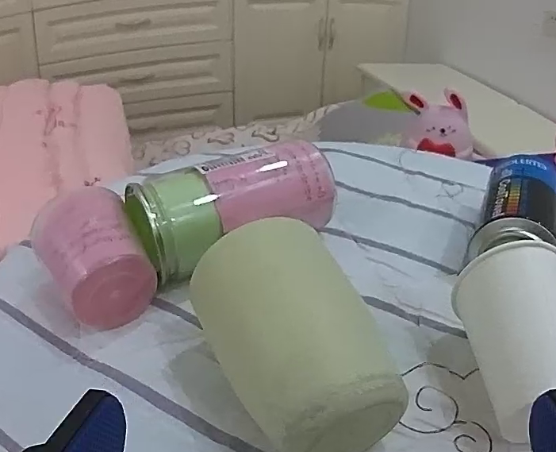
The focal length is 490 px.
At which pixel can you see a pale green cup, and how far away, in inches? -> column 293, row 334, 7.7 inches
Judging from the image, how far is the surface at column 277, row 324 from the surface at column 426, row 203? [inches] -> 9.7 inches
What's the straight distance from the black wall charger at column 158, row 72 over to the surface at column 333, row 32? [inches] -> black wall charger not found
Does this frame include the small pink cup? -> yep
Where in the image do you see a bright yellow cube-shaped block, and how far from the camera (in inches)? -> can't see any bright yellow cube-shaped block
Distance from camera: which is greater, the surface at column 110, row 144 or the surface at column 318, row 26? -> the surface at column 318, row 26
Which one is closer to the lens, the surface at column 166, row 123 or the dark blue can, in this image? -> the dark blue can
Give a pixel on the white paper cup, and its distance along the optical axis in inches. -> column 524, row 334, 8.1 inches
